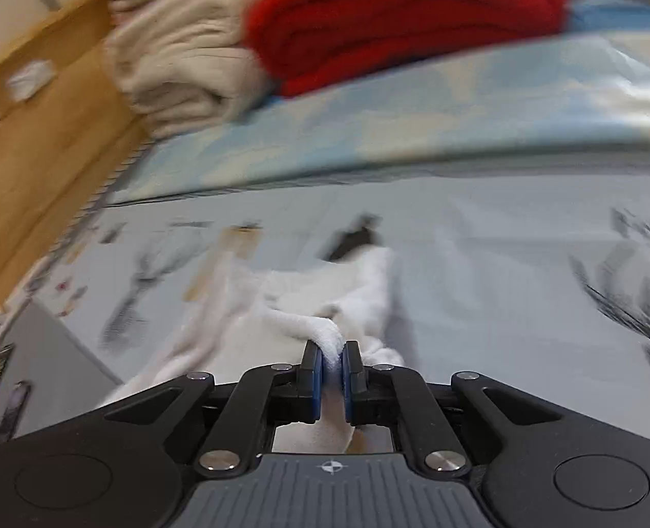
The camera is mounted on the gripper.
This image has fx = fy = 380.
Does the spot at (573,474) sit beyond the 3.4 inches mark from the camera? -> no
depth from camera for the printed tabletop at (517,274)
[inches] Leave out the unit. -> 10.1
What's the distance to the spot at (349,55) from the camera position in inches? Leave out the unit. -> 24.7
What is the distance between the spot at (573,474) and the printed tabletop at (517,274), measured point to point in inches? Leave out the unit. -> 9.1
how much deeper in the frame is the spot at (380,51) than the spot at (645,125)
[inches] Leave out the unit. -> 13.1
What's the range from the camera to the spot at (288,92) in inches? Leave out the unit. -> 29.6
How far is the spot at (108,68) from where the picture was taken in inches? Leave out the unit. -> 38.4
